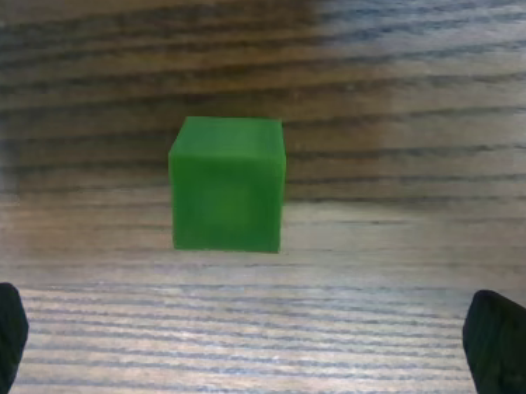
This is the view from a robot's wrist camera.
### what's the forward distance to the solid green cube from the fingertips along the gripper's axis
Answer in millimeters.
21 mm

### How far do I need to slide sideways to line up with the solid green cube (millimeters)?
6 mm left

